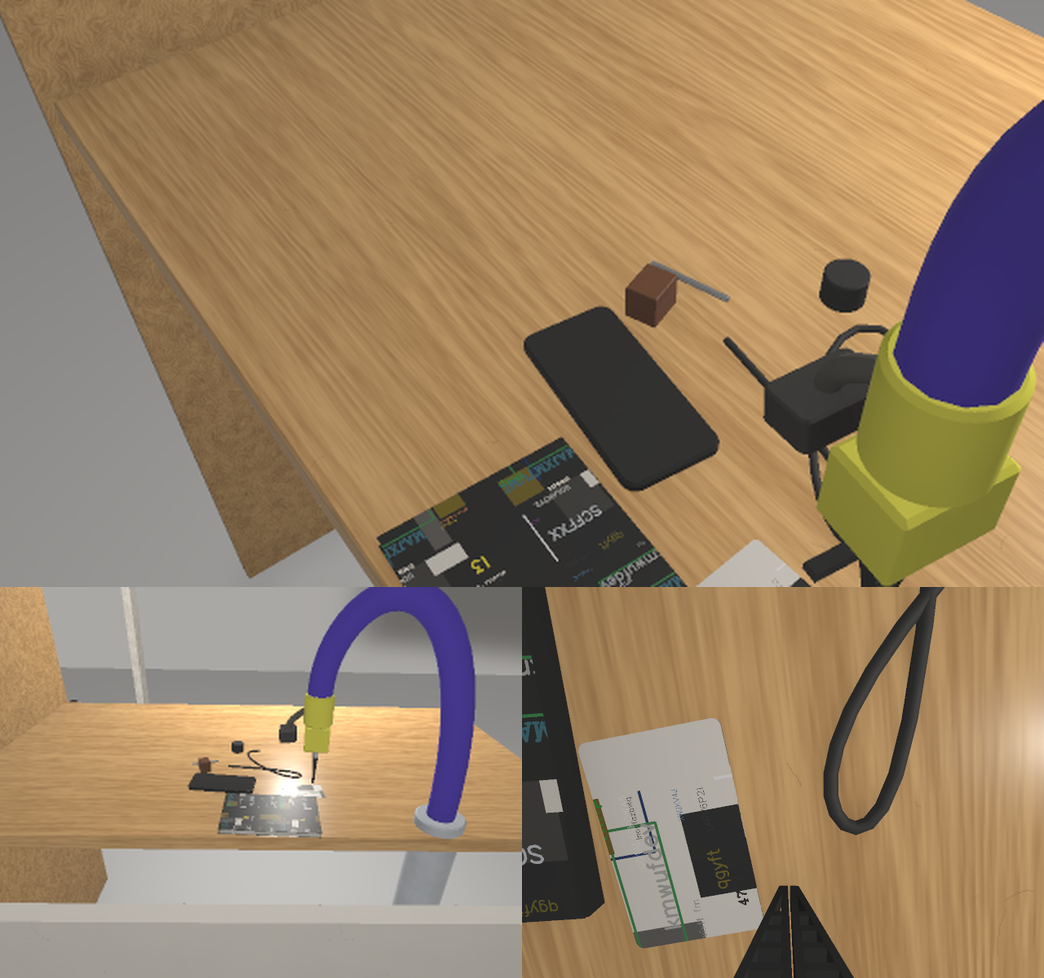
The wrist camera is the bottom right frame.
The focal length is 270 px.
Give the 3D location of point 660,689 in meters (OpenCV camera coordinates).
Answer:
(-0.044, -0.034, 0.097)

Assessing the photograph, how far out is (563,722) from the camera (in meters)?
0.096

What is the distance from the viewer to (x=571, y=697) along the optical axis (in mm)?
98

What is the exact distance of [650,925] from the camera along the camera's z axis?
0.363ft

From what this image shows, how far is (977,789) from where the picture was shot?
0.102m

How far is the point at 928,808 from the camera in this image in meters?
0.104

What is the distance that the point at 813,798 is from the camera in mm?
103

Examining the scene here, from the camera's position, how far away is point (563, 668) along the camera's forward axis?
96mm

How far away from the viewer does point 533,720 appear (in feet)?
0.293

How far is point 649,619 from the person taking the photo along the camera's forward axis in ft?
0.307

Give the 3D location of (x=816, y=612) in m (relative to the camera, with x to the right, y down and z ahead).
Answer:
(0.012, -0.059, 0.093)
